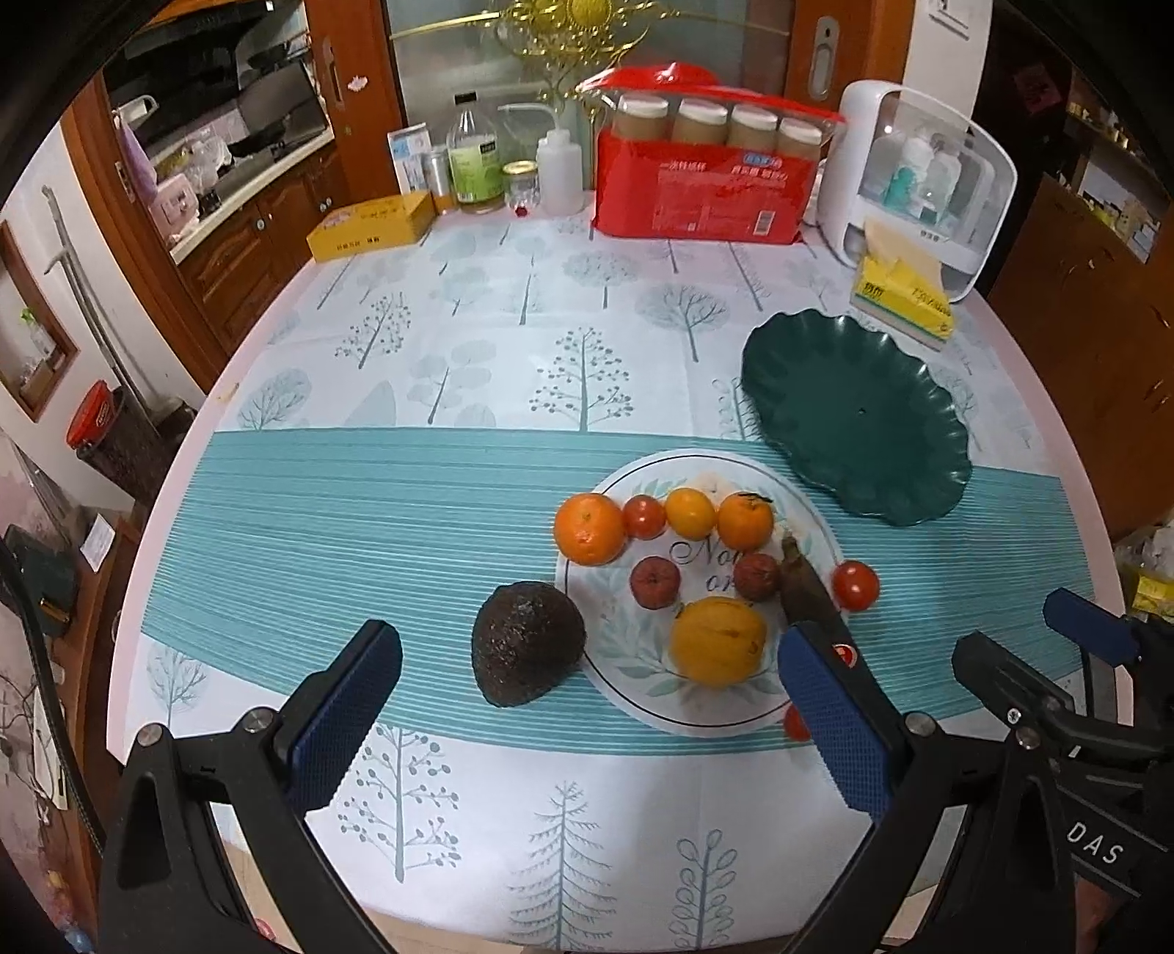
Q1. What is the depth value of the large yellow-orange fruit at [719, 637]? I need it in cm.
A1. 21.5 centimetres

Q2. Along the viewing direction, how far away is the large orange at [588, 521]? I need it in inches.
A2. 10.5 inches

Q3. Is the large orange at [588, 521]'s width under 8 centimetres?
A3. yep

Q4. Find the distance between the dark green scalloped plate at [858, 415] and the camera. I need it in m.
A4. 0.345 metres

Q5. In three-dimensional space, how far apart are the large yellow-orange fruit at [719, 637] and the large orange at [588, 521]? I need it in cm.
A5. 10.2 centimetres

